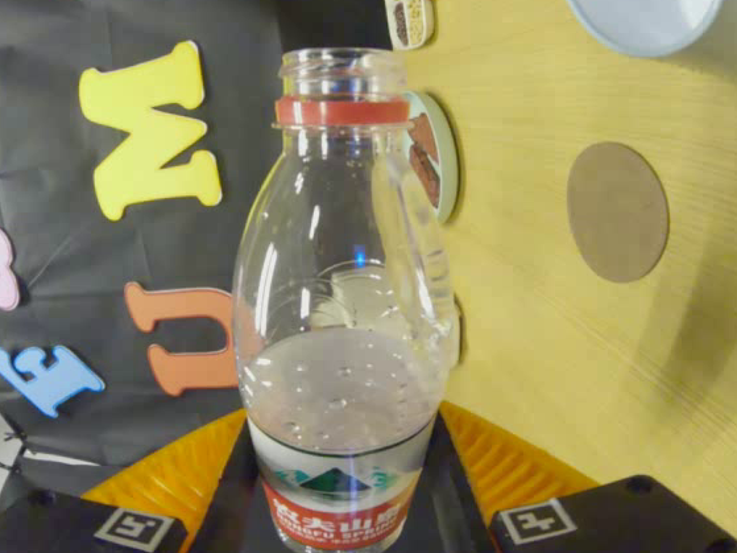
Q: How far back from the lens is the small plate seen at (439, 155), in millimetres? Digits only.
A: 502
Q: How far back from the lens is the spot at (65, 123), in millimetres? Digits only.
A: 667
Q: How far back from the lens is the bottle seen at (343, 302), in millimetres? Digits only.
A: 92
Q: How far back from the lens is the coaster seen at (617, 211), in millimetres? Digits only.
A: 284
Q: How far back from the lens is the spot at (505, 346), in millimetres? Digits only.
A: 513
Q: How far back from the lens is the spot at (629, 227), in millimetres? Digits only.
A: 275
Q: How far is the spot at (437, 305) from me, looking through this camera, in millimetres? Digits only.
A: 102
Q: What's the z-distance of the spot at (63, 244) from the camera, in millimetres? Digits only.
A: 764
